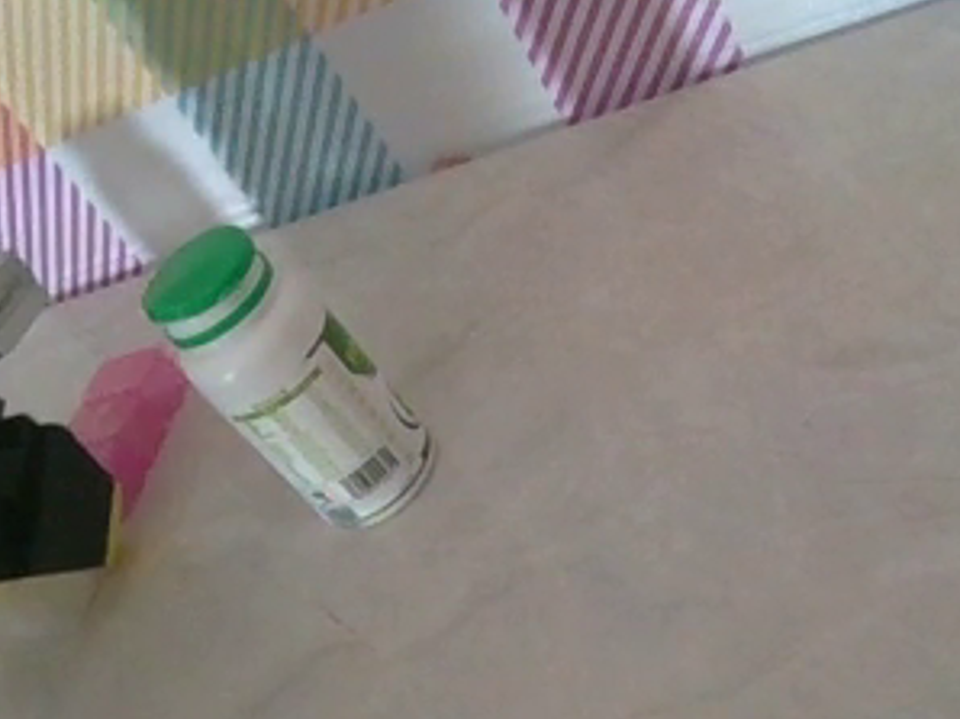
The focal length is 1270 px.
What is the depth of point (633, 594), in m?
0.37
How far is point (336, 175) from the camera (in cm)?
61.5
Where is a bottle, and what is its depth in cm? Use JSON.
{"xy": [268, 356], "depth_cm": 39.6}
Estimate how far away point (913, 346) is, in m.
0.38
